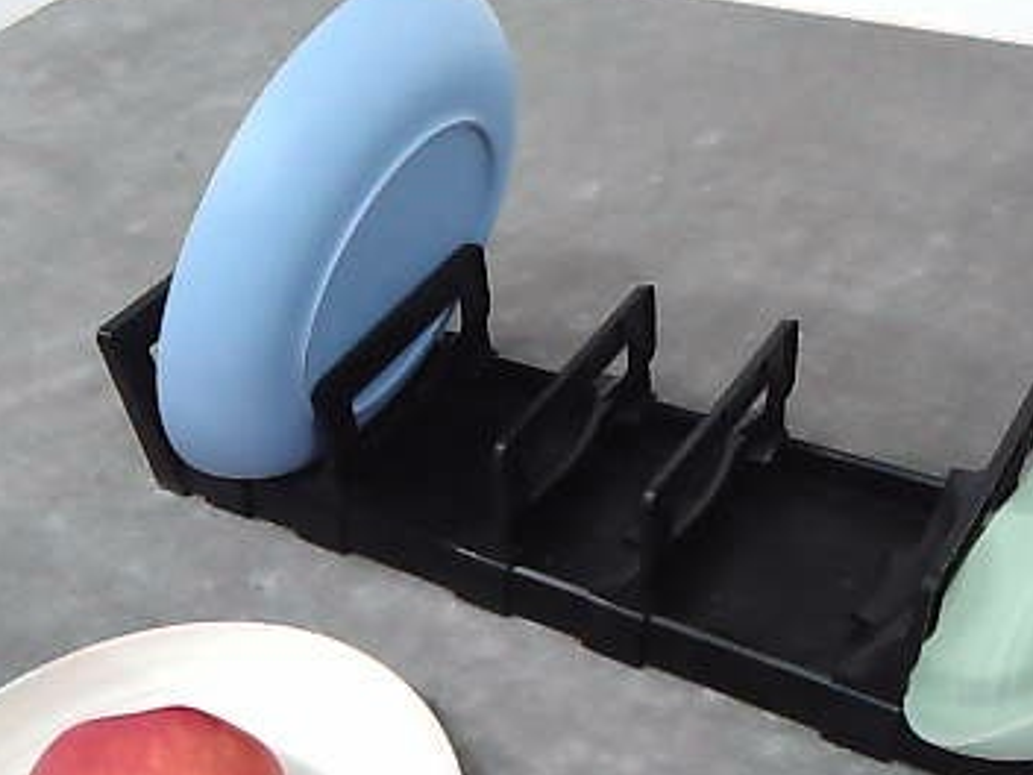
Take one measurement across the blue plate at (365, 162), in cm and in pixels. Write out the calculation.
Real span ≈ 18.2 cm
Edges: (166, 430), (491, 14)
Span in pixels = √((491 − 166)² + (430 − 14)²) = 528 px
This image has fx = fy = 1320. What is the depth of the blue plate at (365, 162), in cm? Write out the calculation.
Depth = focal length × real span / span in pixels = 1320 × 18.2 / 528 = 45.5 cm
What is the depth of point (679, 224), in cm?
65.3
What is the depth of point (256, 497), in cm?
52.8
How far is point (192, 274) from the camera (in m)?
0.41
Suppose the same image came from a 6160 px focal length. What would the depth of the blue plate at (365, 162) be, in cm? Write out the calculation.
Depth = focal length × real span / span in pixels = 6160 × 18.2 / 528 = 212.3 cm
